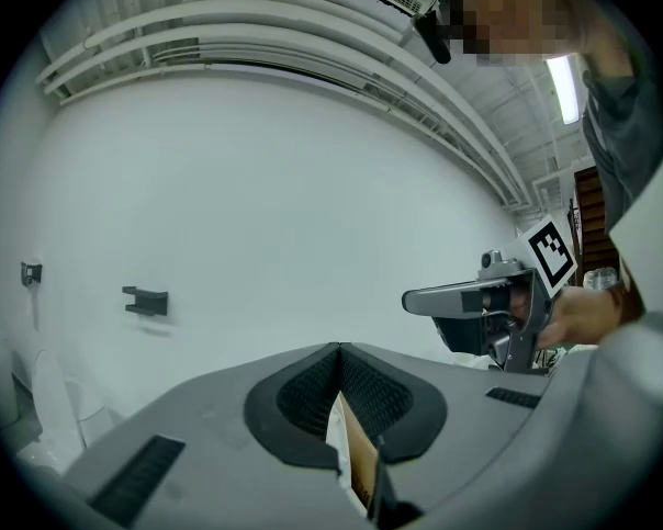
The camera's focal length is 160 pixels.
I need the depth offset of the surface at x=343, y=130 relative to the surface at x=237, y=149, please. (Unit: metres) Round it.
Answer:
about 0.22 m
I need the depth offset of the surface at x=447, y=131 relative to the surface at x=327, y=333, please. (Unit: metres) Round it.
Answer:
about 0.36 m
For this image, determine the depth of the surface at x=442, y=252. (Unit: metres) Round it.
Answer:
about 1.05 m
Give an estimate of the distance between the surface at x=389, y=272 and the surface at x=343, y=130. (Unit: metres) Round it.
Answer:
about 0.91 m
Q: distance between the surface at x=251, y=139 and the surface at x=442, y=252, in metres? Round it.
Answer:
about 1.36 m
